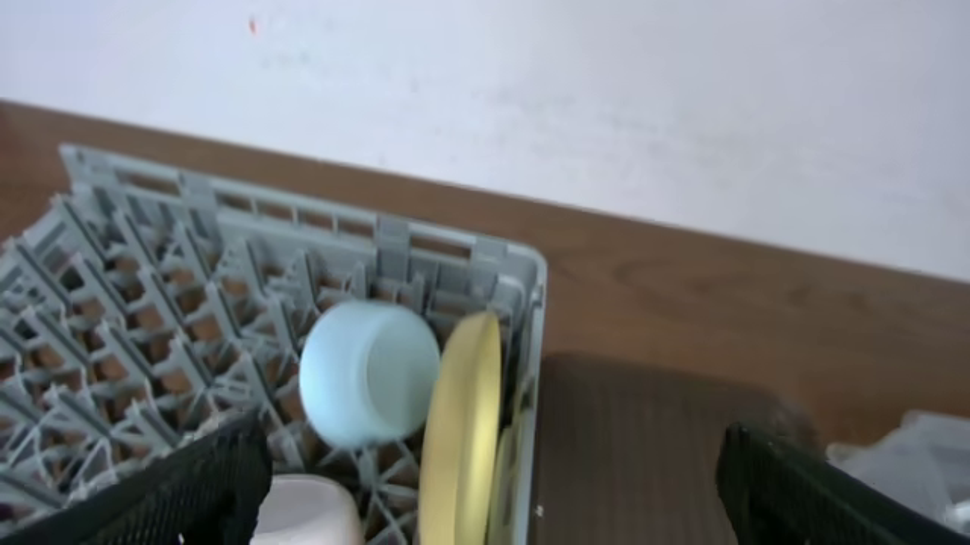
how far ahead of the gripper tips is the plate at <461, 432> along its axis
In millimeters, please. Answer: 117
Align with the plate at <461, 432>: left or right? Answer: left
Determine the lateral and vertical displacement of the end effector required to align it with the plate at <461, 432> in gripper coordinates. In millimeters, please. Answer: left: 13, down: 109
